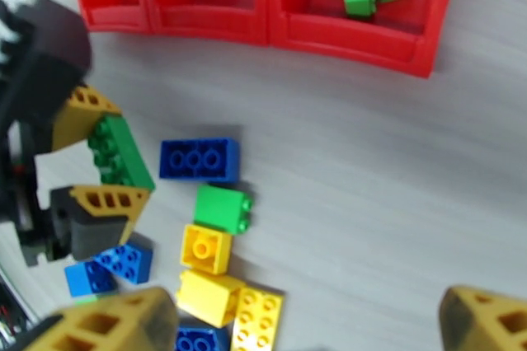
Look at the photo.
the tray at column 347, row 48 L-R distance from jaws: 0.022 m right
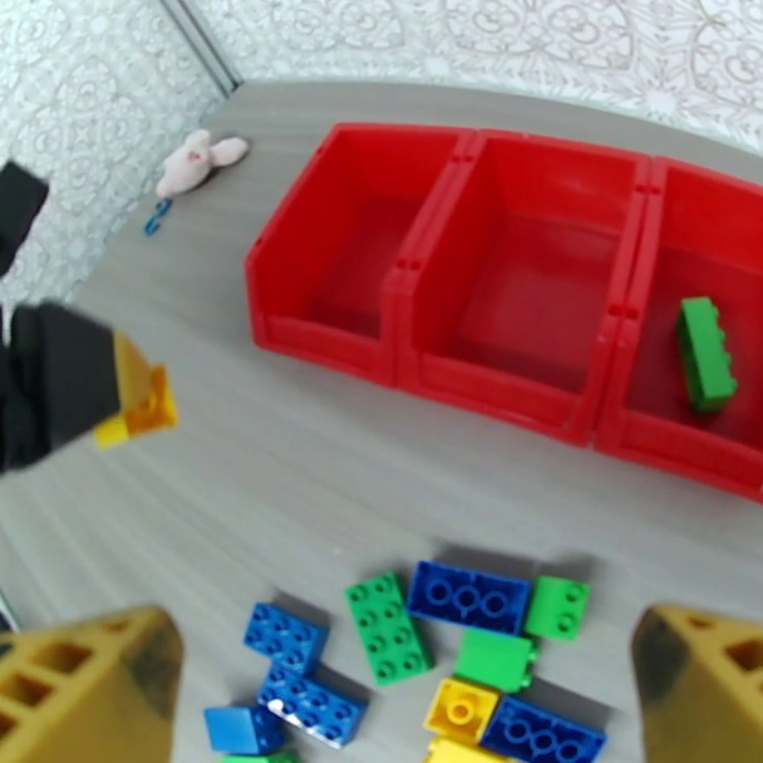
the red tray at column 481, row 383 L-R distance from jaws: 0.035 m right
